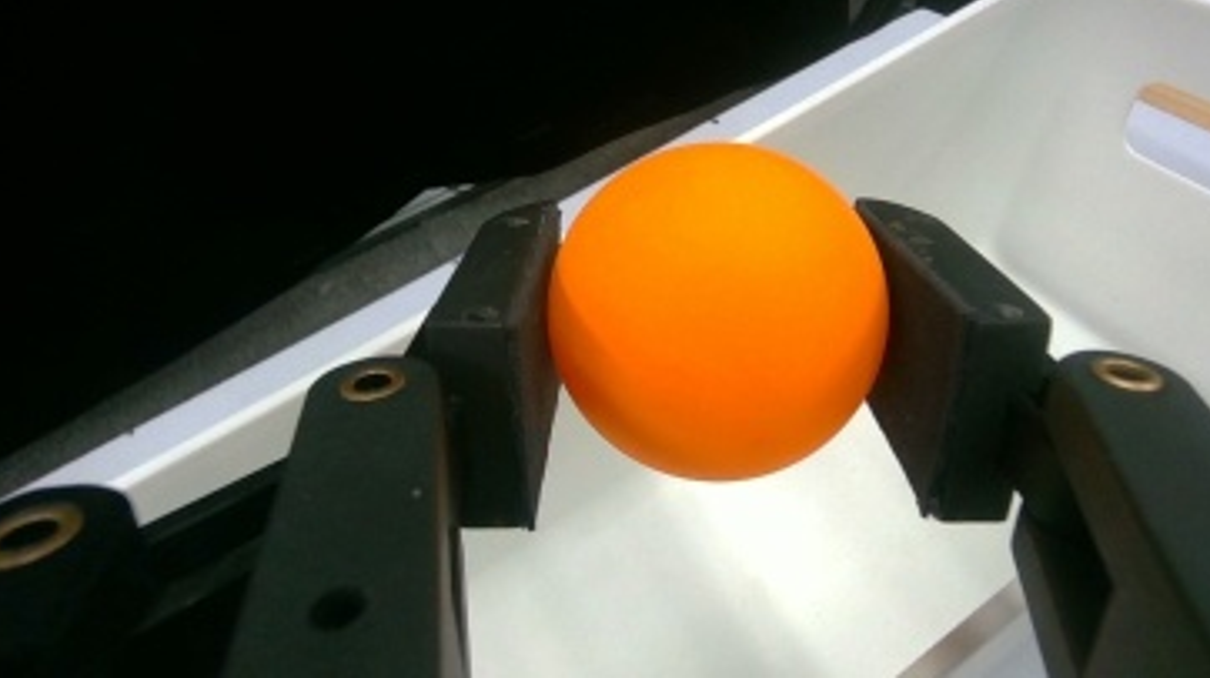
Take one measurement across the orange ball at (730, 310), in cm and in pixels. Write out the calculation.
True size ≈ 4.1 cm
Edge pixels: (549, 310), (887, 310)
Size in pixels = 887 - 549 = 338 px
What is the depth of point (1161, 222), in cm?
18.7
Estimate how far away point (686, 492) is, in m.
0.209
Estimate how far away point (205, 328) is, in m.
1.100
